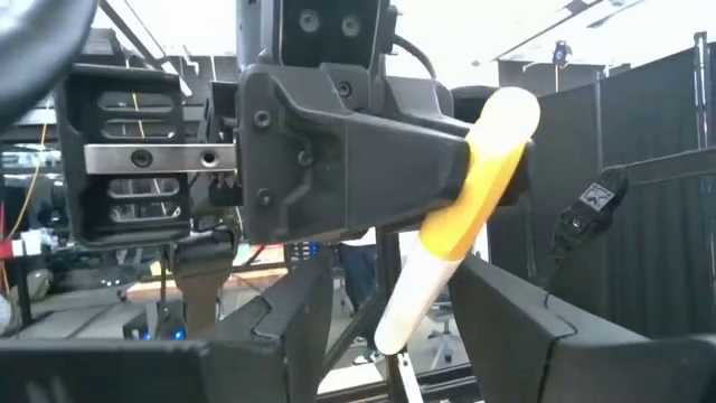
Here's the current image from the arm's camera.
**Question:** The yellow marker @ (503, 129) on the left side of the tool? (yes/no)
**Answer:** no

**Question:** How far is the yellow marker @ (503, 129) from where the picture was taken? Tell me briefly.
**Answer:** 6.4 centimeters, roughly.

